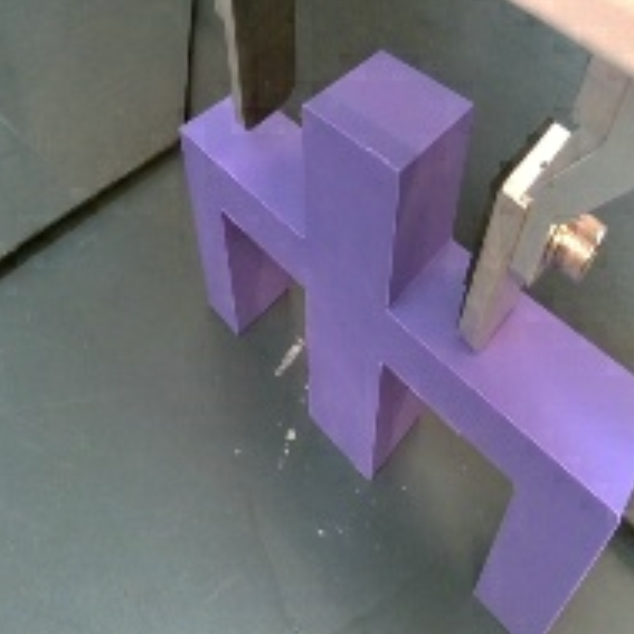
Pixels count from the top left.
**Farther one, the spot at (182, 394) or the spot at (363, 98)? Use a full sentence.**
Of the pair the spot at (182, 394) and the spot at (363, 98), the one farther out is the spot at (182, 394).

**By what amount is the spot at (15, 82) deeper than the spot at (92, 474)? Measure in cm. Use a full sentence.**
The camera's distance to the spot at (15, 82) is greater than its distance to the spot at (92, 474) by 5.0 centimetres.

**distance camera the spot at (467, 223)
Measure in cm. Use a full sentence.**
From the viewpoint of this photo, the spot at (467, 223) is 20.4 centimetres away.

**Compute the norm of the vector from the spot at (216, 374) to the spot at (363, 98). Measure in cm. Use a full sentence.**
The spot at (216, 374) and the spot at (363, 98) sit about 11.5 centimetres from each other.

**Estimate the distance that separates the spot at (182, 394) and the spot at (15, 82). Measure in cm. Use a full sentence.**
From the spot at (182, 394) to the spot at (15, 82) it is 13.9 centimetres.

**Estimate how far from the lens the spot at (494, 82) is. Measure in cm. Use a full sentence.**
Measured from the camera, the spot at (494, 82) is 20.1 centimetres away.

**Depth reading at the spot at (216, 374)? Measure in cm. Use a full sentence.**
By my estimate, the spot at (216, 374) is 21.4 centimetres from the camera.

